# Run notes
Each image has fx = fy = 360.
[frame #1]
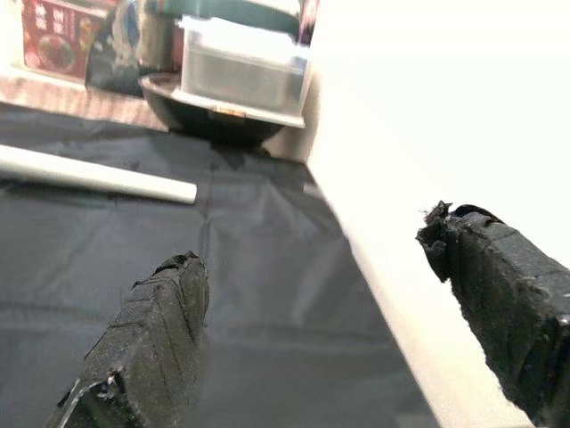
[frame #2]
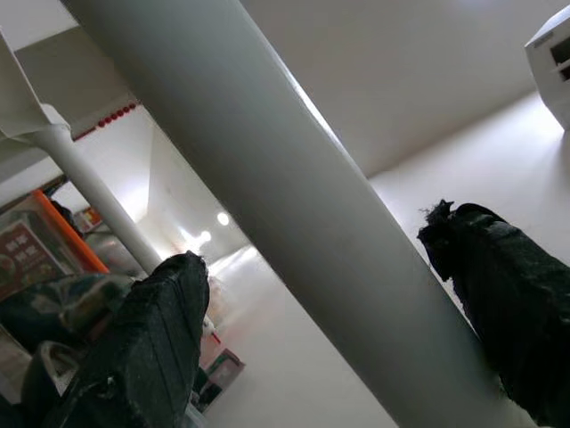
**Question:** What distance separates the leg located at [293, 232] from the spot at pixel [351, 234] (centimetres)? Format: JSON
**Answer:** {"estimate_cm": 1.2}

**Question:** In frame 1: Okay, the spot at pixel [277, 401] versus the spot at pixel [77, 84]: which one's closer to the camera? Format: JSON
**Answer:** {"estimate": "spot at pixel [277, 401]"}

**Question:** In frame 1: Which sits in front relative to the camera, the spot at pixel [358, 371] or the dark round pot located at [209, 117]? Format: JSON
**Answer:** {"estimate": "spot at pixel [358, 371]"}

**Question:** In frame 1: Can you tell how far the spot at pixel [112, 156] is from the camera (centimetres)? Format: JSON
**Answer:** {"estimate_cm": 50.5}

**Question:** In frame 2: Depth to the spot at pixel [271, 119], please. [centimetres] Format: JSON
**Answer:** {"estimate_cm": 6.8}

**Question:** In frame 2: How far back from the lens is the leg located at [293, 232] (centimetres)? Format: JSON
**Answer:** {"estimate_cm": 7.0}

